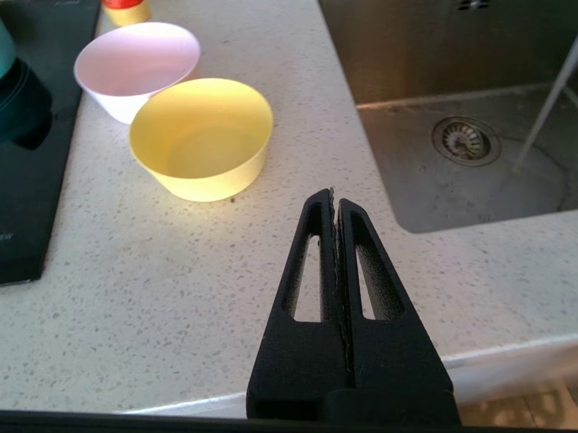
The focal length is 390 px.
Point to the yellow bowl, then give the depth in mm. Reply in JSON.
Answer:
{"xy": [202, 139], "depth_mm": 380}

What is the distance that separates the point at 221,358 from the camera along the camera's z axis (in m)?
0.28

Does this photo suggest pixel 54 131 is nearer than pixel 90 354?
No

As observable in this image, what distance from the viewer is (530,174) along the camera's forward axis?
1.973 feet

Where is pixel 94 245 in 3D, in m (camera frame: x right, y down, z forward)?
(-0.164, 0.025, 0.331)

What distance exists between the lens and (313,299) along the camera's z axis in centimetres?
29.0

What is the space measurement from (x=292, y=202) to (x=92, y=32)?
0.36m

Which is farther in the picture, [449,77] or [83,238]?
[449,77]

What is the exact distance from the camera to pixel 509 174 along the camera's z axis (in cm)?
60.2

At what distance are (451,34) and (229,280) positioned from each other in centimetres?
56.6

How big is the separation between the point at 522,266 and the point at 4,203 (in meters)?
0.45

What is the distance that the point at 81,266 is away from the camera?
1.051 ft

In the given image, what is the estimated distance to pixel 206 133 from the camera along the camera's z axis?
1.257ft

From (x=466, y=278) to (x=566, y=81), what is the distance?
63.2 centimetres

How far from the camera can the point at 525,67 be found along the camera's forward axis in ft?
2.31

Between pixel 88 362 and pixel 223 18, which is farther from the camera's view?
pixel 223 18

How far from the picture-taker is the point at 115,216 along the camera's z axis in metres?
0.34

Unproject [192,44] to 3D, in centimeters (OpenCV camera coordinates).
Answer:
(-9.8, -17.6, 40.4)
